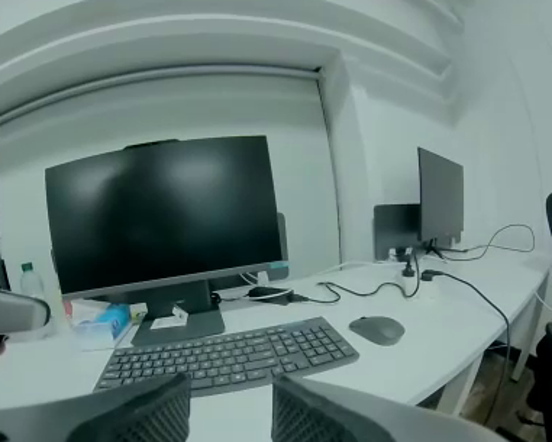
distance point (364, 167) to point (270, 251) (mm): 718
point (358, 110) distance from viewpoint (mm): 1006
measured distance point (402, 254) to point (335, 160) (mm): 568
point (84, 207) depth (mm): 379
